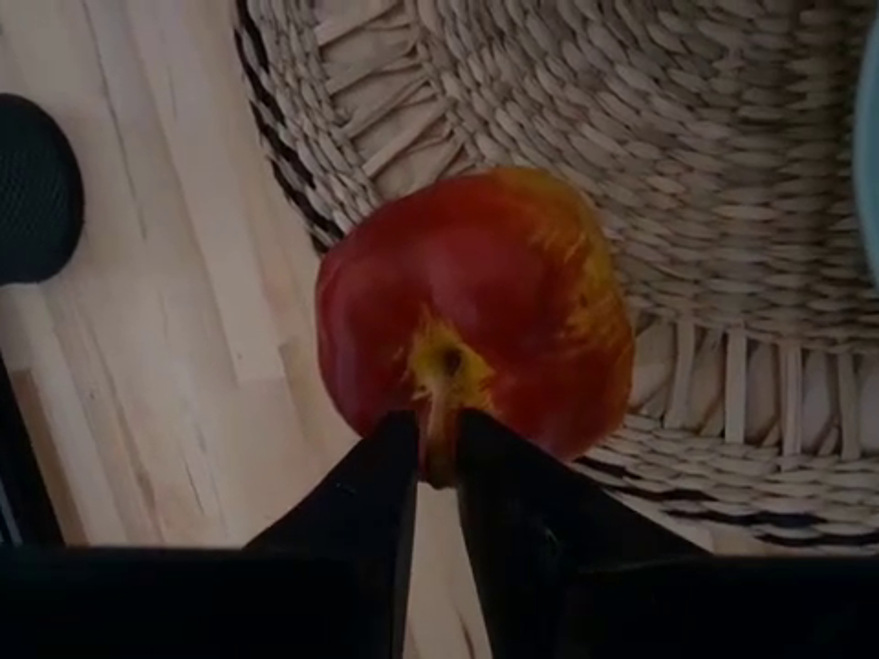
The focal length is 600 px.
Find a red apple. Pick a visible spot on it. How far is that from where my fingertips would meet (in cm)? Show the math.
Where the fingertips would meet: at (447, 438), depth ≈ 11.0 cm
Red apple: at (480, 313), depth ≈ 11.1 cm
Forward = object depth - fingertip depth = 11.1 - 11.0 = 0.1 cm
Right of the fingertips ≈ 0.6 cm
Down from the fingertips ≈ -2.3 cm
Total distance = √(forward² + right² + down²) = √(0.1² + 0.6² + (-2.3)²) = 2.4 cm
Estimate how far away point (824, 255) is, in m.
0.161
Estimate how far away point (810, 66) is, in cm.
15.4
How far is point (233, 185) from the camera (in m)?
0.225
